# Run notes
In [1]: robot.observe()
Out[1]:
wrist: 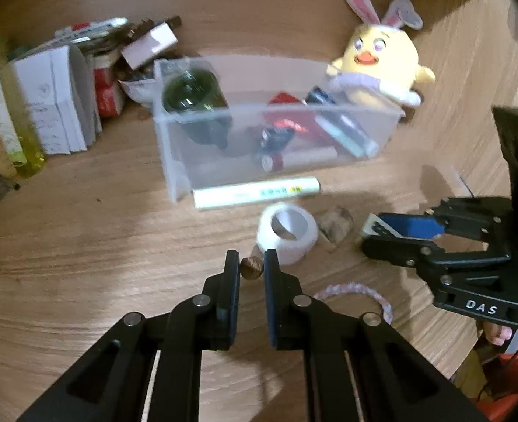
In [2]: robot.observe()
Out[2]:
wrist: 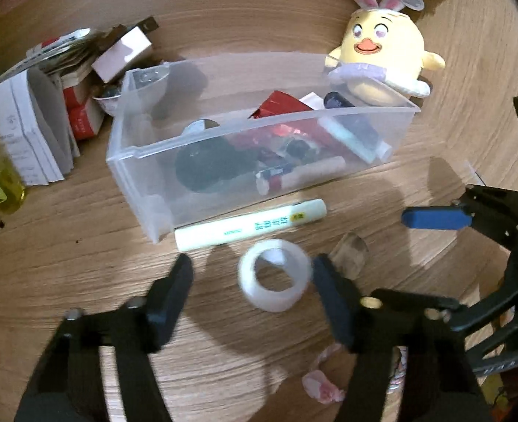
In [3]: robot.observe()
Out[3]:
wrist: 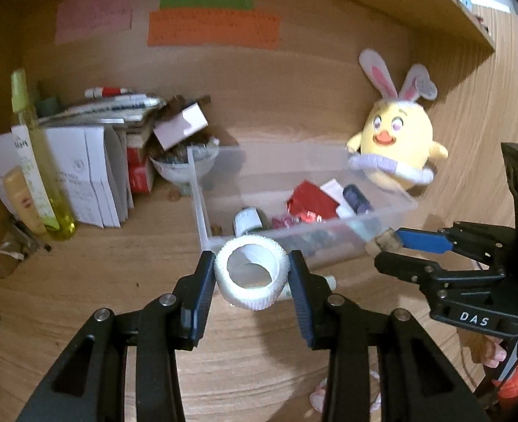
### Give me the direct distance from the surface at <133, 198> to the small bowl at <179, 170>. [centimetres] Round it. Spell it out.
nine centimetres

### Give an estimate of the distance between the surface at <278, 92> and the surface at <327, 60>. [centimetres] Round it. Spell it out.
eleven centimetres

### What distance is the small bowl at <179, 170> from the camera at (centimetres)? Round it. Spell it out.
twenty-nine centimetres

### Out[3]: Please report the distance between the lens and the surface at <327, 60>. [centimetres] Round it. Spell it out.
thirty-three centimetres

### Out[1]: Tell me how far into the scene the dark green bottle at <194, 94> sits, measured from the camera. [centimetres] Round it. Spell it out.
thirteen centimetres

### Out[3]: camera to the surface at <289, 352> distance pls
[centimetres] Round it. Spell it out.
sixteen centimetres

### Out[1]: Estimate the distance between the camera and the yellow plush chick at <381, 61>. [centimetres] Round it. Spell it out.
twenty-seven centimetres

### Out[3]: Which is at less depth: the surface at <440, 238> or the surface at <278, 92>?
the surface at <440, 238>

